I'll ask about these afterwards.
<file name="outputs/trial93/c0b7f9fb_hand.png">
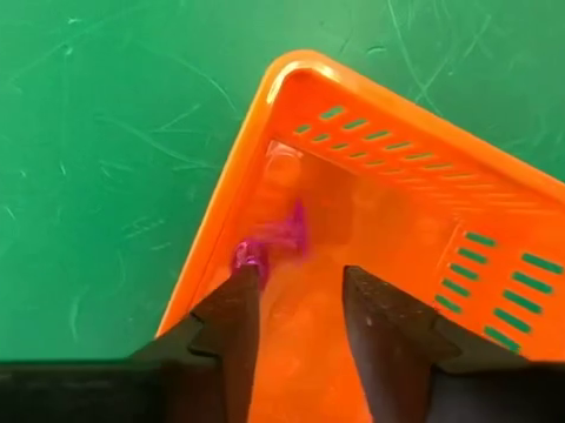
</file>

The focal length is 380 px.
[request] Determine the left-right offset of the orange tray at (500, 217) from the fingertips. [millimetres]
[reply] right: 69 mm
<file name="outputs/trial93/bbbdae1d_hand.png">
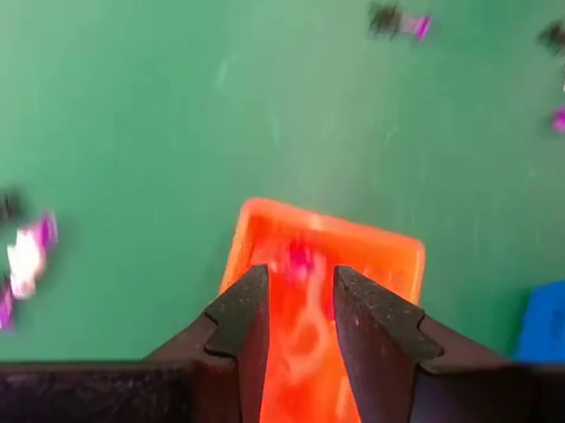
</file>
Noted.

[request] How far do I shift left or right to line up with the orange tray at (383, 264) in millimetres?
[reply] right: 67 mm
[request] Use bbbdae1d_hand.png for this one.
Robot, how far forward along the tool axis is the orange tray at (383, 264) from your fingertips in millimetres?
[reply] 134 mm
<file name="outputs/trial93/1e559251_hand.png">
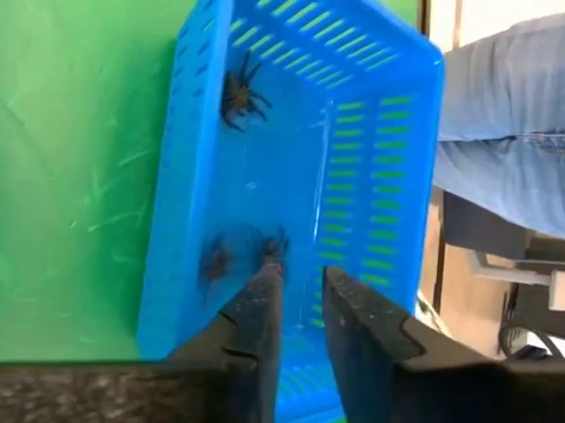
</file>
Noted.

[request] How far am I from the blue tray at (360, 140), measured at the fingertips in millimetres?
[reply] 95 mm
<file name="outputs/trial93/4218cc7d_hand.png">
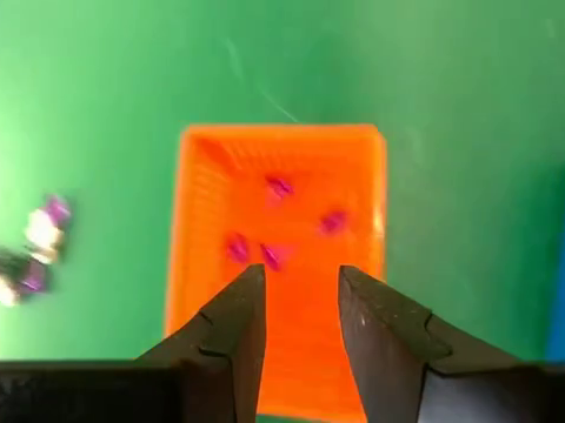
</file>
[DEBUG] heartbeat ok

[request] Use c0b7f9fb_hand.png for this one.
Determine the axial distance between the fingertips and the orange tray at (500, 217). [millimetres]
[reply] 25 mm
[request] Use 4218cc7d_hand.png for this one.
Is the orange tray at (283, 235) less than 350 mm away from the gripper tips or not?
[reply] yes
